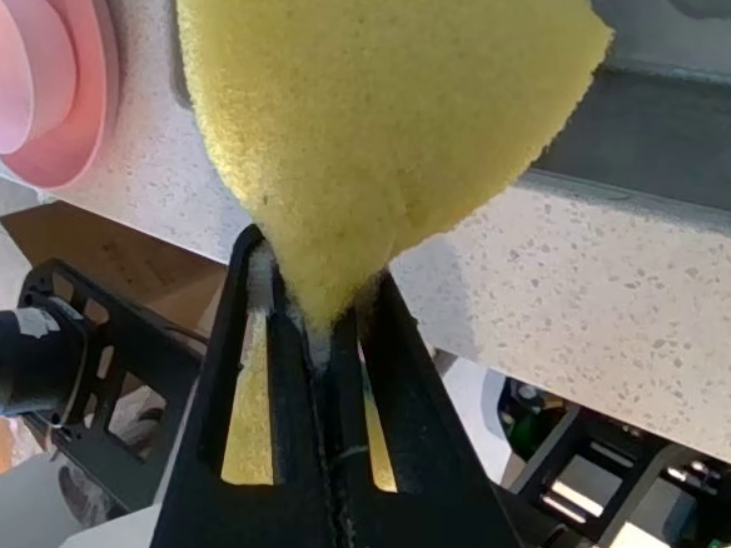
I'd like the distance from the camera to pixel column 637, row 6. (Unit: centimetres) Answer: 53.4 centimetres
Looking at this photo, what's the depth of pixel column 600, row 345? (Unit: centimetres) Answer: 39.6 centimetres
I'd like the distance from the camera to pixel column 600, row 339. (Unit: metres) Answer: 0.395 metres
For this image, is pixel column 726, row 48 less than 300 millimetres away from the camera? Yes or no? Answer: no
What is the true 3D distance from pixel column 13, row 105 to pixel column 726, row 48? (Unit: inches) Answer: 17.7 inches
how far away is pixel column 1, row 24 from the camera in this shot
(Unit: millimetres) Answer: 510 millimetres
